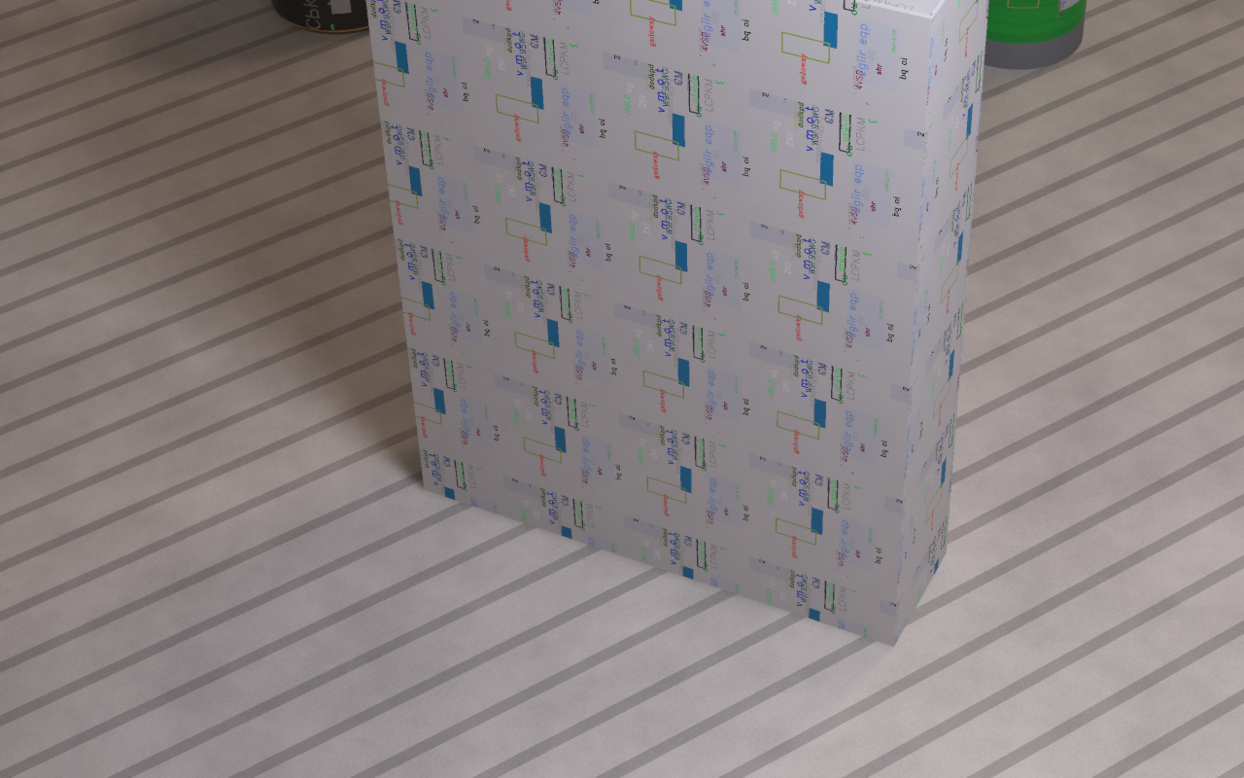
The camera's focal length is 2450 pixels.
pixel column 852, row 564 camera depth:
88.7 cm
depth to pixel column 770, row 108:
77.3 cm
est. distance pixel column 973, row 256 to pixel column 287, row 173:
31.9 cm
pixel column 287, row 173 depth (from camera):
113.9 cm
